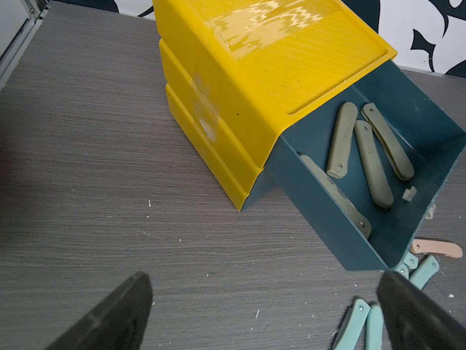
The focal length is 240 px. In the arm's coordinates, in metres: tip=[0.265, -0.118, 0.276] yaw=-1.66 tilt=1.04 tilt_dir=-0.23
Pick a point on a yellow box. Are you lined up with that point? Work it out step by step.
Yellow box: at (267, 46)
Where the gripper would land, going straight down: (212, 303)
Error right in the image ≈ 0.014 m
Error up in the image ≈ 0.183 m
Image right, in the arm's axes = (cos(yaw), sin(yaw)) = (cos(-1.66), sin(-1.66)) = (-0.089, -0.996)
Image up, in the arm's axes = (-sin(yaw), cos(yaw)) = (0.996, -0.089)
Move = error right × image right + error up × image up = 0.014 × (-0.089, -0.996) + 0.183 × (0.996, -0.089) = (0.181, -0.030) m
Goal = tip + move = (0.265, -0.118) + (0.181, -0.030) = (0.446, -0.148) m
Distance to move = √(0.181² + (-0.030)²) = 0.183 m
Lined up (within 0.02 m)? 0.183 ≥ 0.02, so no
